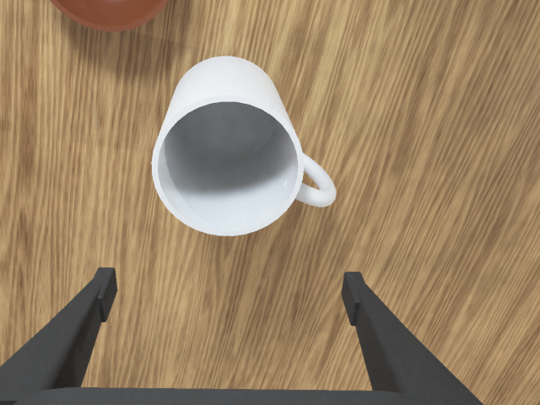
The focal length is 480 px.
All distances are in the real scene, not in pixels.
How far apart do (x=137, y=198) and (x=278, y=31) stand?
0.160 m

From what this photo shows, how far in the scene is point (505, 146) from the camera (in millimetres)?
367

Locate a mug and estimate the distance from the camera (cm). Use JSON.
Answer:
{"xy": [232, 152], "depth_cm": 34.4}

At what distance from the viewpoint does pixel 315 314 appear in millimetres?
424

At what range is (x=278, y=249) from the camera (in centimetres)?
39.0

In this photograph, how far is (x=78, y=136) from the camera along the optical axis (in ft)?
1.089

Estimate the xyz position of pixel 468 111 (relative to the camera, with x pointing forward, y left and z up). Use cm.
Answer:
(35.2, -14.3, 6.6)

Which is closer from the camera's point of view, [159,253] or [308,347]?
[159,253]

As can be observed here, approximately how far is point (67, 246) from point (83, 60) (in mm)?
149

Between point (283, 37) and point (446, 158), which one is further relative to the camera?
point (446, 158)

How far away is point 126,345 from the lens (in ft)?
1.384

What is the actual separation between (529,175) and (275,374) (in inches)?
10.99

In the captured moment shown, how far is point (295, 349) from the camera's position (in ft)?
1.448

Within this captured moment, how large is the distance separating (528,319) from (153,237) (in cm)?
34.7

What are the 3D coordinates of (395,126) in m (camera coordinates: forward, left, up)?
(0.352, -0.091, 0.055)

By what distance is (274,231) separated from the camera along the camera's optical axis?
1.254ft

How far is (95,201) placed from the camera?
0.356m
